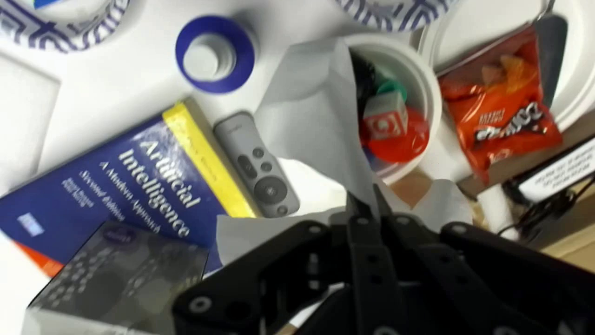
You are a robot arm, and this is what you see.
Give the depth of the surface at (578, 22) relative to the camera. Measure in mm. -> 360 millimetres
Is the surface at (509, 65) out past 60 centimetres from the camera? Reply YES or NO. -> NO
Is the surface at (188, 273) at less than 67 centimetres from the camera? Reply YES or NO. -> YES
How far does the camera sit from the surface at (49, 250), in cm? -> 37.3 centimetres
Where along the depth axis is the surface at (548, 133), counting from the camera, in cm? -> 36.1 centimetres
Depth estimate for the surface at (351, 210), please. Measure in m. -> 0.145 metres
